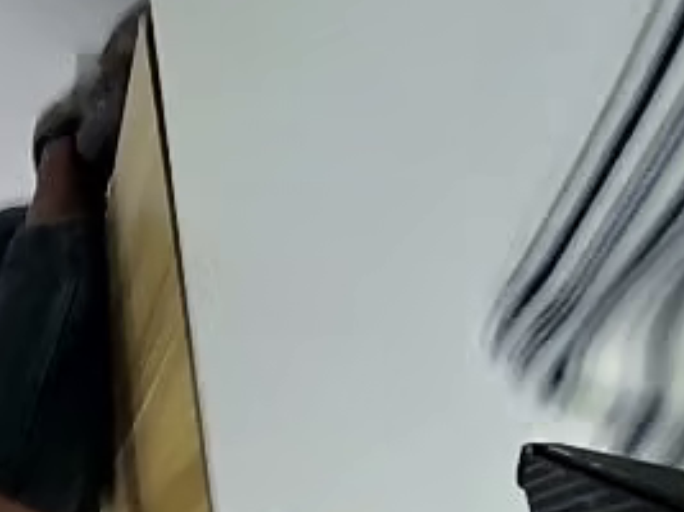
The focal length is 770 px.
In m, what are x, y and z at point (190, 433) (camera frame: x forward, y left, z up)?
(0.452, 0.090, -0.106)

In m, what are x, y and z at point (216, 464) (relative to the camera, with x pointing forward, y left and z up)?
(0.403, 0.067, -0.111)

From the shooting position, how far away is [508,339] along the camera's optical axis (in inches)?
7.41

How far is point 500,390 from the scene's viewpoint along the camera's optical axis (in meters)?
0.188

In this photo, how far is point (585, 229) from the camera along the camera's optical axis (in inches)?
6.76

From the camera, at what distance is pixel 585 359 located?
0.166m

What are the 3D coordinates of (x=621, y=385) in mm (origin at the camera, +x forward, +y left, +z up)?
(156, -53, -25)

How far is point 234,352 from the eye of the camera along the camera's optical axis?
1.271 feet

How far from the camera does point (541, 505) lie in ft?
0.306

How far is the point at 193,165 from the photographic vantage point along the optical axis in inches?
18.59

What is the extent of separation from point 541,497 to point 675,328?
6.6 centimetres

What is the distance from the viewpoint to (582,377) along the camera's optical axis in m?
0.165

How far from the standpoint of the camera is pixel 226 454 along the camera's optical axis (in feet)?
1.285
